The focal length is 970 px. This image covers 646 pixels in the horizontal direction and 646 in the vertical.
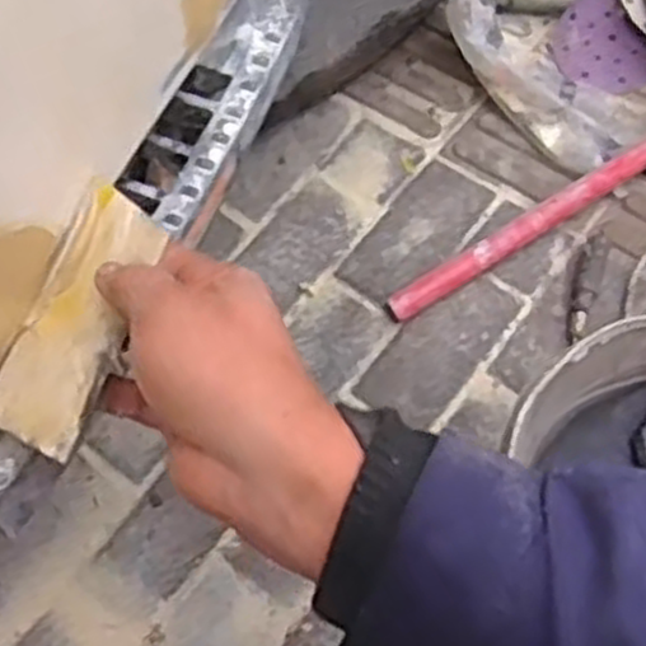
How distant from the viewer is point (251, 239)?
3.594 feet

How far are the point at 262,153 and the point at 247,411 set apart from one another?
77.3 cm

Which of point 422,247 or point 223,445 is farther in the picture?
point 422,247

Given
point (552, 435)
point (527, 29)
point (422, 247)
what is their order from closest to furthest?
point (552, 435) < point (422, 247) < point (527, 29)

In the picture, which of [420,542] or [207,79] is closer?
[420,542]

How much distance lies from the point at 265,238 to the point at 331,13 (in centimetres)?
25.6

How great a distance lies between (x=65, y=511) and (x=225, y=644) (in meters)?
0.205

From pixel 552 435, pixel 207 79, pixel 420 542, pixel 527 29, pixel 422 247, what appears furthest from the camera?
pixel 527 29

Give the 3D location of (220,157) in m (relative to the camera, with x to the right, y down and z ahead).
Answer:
(-0.062, -0.101, 0.596)

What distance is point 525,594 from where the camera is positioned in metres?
0.366

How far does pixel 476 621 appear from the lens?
372 mm

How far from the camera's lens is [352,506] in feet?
1.231

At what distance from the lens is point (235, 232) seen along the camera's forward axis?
3.576 feet

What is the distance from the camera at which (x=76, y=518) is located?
97.2cm

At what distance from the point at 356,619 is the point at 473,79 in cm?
86.6

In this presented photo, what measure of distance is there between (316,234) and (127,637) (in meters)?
0.448

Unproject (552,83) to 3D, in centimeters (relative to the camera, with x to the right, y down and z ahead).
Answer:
(27.1, -28.4, 111.2)

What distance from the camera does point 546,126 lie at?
1080mm

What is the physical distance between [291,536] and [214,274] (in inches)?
4.84

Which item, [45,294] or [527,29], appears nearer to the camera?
[45,294]

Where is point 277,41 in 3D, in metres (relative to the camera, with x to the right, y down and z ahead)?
(-0.029, -0.183, 0.627)

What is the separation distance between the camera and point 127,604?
3.075 feet

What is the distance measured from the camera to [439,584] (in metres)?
0.374
